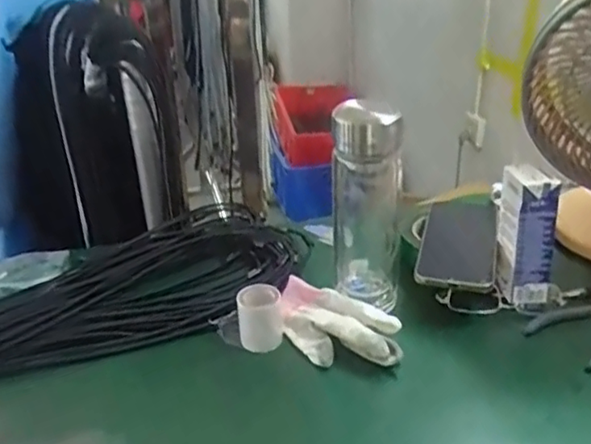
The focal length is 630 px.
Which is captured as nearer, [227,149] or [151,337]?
[151,337]

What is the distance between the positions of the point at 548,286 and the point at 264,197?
0.818 m

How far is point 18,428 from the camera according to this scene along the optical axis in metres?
0.544

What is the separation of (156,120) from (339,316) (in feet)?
1.123

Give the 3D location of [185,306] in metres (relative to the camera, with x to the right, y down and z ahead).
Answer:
(-0.116, 0.089, 0.667)

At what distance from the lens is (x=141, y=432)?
0.548m

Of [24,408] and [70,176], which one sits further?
[70,176]

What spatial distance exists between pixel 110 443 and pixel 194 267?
235mm

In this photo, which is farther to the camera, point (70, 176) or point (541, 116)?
point (70, 176)

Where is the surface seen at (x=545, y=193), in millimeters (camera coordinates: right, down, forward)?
(238, -27, 604)

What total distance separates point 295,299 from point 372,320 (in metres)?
0.091

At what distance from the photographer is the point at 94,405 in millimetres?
567

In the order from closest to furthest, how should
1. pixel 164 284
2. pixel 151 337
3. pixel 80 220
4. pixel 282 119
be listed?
pixel 151 337, pixel 164 284, pixel 80 220, pixel 282 119

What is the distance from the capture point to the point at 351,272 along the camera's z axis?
2.210ft

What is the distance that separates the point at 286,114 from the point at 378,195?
1961 mm

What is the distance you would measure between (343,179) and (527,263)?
0.203 meters

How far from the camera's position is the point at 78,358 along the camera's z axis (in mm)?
605

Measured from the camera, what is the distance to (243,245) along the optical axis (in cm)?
71.4

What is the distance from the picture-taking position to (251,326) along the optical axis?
600 mm

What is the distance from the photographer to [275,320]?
0.603 metres

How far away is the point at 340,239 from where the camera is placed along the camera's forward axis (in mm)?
650

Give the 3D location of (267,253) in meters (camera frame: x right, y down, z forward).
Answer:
(-0.032, 0.036, 0.717)

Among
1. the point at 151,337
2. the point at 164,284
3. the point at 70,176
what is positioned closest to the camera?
the point at 151,337
